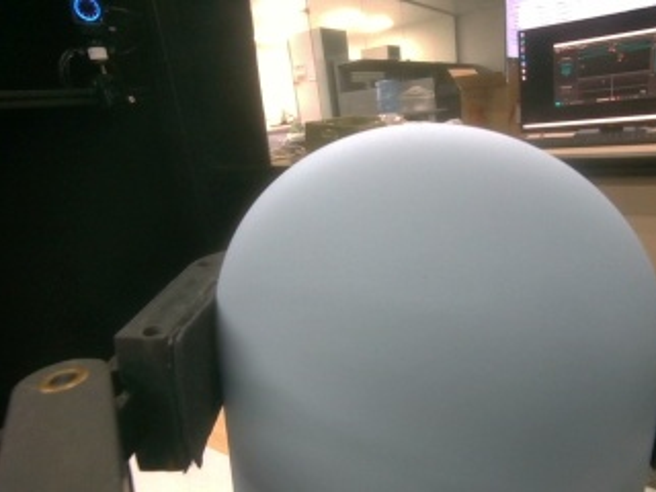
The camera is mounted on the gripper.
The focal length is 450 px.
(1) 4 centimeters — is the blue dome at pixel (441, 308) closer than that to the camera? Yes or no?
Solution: no
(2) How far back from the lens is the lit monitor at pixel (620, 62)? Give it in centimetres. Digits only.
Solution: 138.8
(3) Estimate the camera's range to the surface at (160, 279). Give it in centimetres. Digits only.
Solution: 141.6
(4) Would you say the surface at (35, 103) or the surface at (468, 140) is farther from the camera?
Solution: surface at (35, 103)
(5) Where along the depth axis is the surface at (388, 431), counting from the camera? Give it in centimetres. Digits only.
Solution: 6.4
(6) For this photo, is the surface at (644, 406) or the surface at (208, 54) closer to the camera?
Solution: surface at (644, 406)
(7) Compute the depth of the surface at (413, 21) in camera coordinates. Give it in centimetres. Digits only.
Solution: 442.8
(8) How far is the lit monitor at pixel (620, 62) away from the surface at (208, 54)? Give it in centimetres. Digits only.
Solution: 130.9
